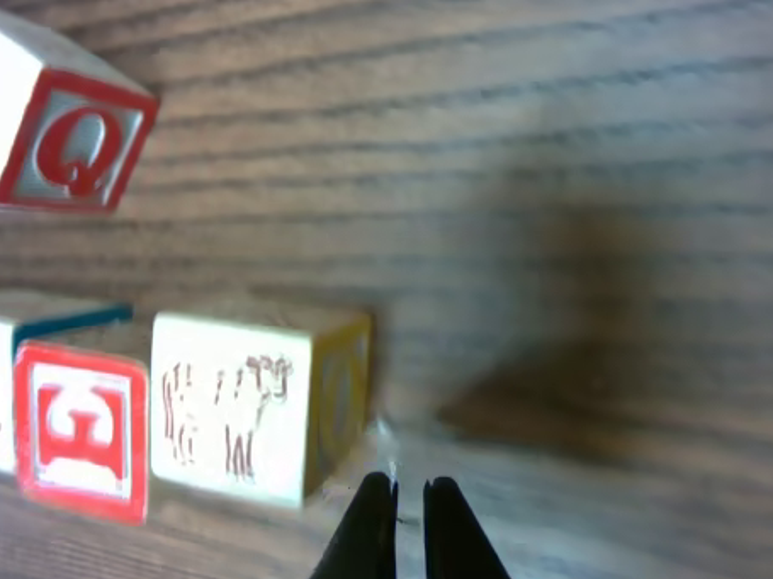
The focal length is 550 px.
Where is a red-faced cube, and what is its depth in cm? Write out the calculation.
Pixel: (82, 374)
Edge pixels: (82, 331), (82, 513)
Size in the image = 513 − 331 = 182 px
Real size ≈ 3.4 cm
Distance from the camera = focal length × real size ÷ size in the image = 550 × 3.4 ÷ 182 = 10.3 cm
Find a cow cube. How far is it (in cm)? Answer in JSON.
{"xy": [21, 118], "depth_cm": 9.6}
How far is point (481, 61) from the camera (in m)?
0.105
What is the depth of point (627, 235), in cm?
10.2
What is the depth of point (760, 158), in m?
0.095
